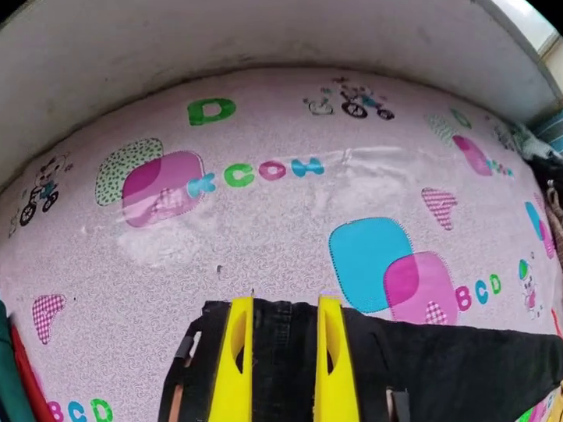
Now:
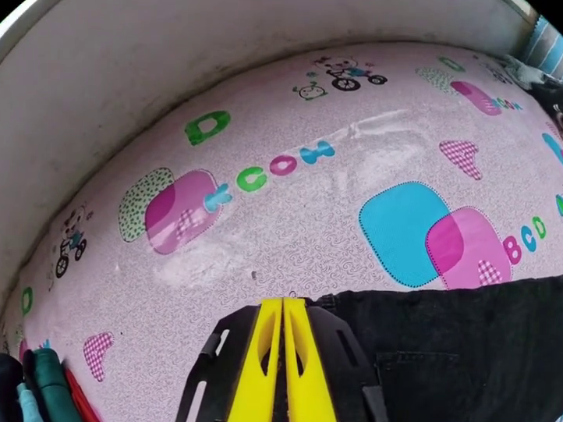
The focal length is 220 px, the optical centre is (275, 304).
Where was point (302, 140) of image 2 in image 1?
[297, 151]
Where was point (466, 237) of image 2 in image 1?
[422, 278]
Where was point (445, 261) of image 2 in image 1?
[398, 295]
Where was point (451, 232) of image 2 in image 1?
[409, 271]
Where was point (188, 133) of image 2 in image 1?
[190, 112]
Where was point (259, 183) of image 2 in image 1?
[245, 181]
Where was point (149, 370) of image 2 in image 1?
[97, 341]
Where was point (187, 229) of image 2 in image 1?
[163, 208]
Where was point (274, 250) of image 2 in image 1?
[244, 249]
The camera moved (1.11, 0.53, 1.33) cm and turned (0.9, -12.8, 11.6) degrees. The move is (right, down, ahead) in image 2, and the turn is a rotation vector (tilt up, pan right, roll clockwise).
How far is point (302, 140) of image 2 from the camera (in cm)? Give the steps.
Match in image 1: (297, 151)
Lens distortion: too large to triangulate
Depth by eye ~ 31.0 cm
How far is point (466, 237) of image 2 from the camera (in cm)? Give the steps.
Match in image 1: (422, 278)
Lens distortion: too large to triangulate
Depth by eye ~ 24.6 cm
